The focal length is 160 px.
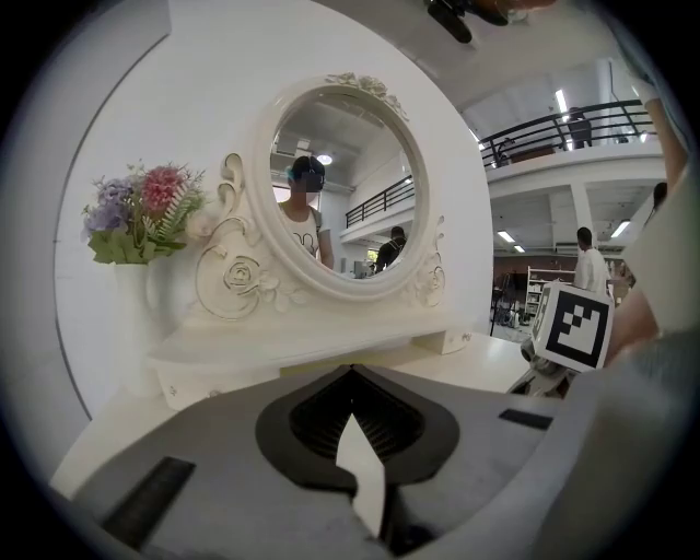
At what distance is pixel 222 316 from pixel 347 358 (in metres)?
0.276

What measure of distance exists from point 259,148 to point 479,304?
109.2 cm

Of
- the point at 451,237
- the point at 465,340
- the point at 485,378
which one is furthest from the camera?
the point at 451,237

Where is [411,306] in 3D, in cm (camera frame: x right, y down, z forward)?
(18.1, 7.9, 46.8)

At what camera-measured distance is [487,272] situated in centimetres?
80.6

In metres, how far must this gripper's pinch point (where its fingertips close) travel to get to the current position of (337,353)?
0.133

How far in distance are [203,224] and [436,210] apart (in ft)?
2.028

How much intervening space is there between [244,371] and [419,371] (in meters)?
0.325

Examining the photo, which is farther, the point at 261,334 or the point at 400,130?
the point at 400,130

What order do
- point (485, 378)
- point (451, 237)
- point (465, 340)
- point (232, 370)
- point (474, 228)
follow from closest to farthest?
point (232, 370) < point (485, 378) < point (465, 340) < point (451, 237) < point (474, 228)

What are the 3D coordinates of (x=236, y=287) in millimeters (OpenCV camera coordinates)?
(-193, 12, 247)

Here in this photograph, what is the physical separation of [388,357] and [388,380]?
0.332 metres

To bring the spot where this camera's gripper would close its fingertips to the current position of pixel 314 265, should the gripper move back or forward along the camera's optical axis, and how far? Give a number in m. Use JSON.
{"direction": "forward", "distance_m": 0.205}

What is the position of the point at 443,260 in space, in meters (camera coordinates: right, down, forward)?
(0.322, -0.068, 0.526)

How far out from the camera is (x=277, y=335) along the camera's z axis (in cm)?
30.0

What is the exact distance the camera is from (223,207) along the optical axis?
23.8cm

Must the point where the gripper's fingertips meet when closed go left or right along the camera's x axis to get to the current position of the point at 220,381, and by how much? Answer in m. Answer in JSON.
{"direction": "left", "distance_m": 0.168}

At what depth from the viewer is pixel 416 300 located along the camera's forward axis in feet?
1.556

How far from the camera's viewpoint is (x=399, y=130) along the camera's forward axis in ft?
1.460

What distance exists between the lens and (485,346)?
0.412 meters

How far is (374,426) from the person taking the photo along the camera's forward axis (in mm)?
78

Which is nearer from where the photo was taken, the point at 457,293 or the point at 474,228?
the point at 457,293

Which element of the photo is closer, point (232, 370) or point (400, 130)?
point (232, 370)

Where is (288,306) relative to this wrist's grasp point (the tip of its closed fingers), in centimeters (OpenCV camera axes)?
(-13.0, -0.1, 19.8)

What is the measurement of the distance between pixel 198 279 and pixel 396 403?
33.1 cm

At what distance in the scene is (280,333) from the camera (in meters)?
0.303

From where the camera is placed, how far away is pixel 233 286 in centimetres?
24.5
